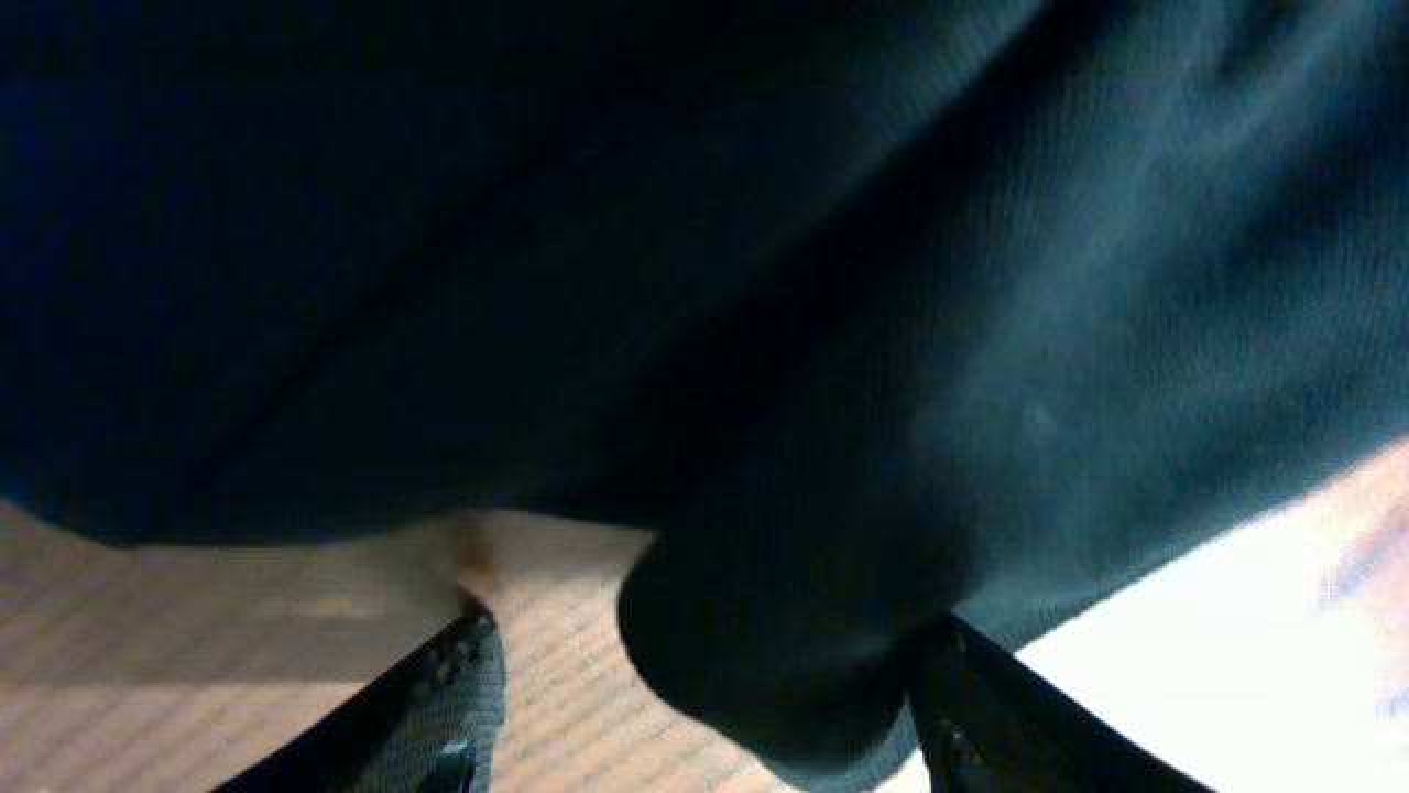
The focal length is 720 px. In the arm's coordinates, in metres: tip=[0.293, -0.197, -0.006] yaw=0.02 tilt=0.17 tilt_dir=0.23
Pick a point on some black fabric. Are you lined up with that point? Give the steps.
Black fabric: at (888, 294)
Where the gripper would land: (703, 649)
Offset right in the image ≈ 0.019 m
Offset up in the image ≈ 0.049 m
Image right, in the arm's axes = (cos(yaw), sin(yaw)) = (cos(0.02), sin(0.02)) = (1.000, 0.020)
Image up, in the arm's axes = (-sin(yaw), cos(yaw)) = (-0.020, 1.000)
Move = offset right × image right + offset up × image up = 0.019 × (1.000, 0.020) + 0.049 × (-0.020, 1.000) = (0.018, 0.049) m
Goal = tip + move = (0.293, -0.197) + (0.018, 0.049) = (0.311, -0.148) m
Length of the move = √(0.018² + 0.049²) = 0.052 m
Lined up (within 0.02 m)? 0.052 ≥ 0.02, so no
